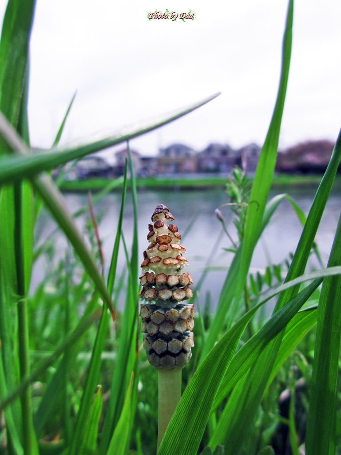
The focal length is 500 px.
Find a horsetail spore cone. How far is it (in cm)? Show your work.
Pixel: (166, 309)
Edge pixels: (159, 444), (161, 204)
Span in pixels = √((161 − 159)² + (444 − 204)²) = 240 px
Actual span ≈ 5.2 cm
Distance from the camera = focal length × actual span ÷ span in pixels = 500 × 5.2 ÷ 240 = 10.8 cm
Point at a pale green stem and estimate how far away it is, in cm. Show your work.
Pixel: (167, 399)
Edge pixels: (158, 449), (172, 370)
Span in pixels = √((172 − 158)² + (449 − 370)²) = 80 px
Actual span ≈ 1.8 cm
Distance from the camera = focal length × actual span ÷ span in pixels = 500 × 1.8 ÷ 80 = 11.2 cm
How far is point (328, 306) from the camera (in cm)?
10.2
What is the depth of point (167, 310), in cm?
10.9
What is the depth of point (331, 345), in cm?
10.3
